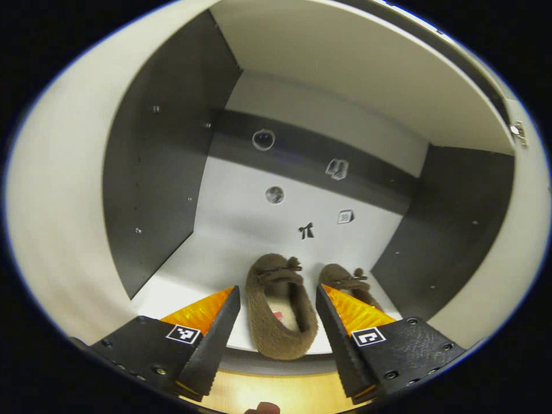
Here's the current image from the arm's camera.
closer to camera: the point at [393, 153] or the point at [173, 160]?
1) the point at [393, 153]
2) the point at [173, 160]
2)
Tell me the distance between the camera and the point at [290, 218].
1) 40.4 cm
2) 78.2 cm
1)
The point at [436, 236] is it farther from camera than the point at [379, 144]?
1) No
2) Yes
1)
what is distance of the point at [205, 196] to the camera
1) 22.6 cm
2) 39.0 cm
2)
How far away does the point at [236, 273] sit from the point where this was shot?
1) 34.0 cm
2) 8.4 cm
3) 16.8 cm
1)
